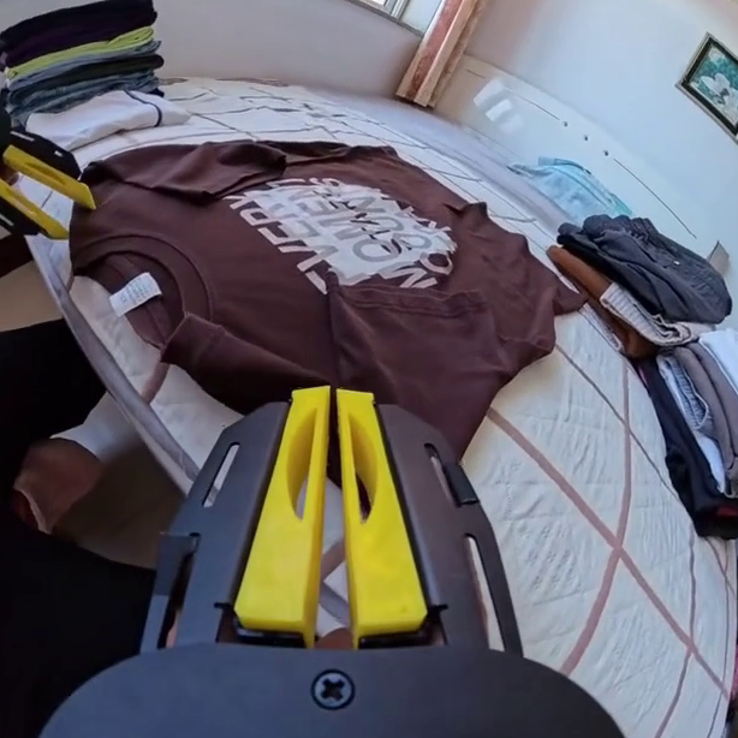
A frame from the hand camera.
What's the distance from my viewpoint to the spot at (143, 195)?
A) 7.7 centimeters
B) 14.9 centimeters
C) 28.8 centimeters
C
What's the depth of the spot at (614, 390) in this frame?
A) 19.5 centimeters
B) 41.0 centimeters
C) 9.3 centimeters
B
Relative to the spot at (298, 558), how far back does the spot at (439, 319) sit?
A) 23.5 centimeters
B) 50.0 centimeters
A
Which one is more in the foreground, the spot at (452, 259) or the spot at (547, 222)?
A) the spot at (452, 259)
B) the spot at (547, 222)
A
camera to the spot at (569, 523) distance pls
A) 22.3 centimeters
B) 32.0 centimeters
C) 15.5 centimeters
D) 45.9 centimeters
A
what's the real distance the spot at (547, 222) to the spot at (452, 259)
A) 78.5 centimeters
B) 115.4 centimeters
A
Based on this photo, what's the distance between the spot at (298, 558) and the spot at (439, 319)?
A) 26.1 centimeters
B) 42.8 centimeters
A
